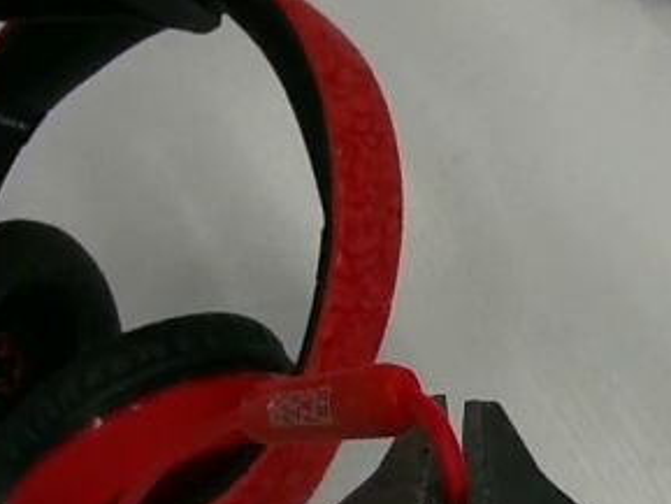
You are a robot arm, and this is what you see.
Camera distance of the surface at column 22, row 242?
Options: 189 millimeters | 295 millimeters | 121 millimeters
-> 295 millimeters
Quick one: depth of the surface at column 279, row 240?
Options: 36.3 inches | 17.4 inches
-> 17.4 inches
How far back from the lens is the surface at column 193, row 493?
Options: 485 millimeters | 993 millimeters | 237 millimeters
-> 237 millimeters
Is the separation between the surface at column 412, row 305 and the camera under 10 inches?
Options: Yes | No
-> No
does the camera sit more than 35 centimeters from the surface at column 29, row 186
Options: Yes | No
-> Yes
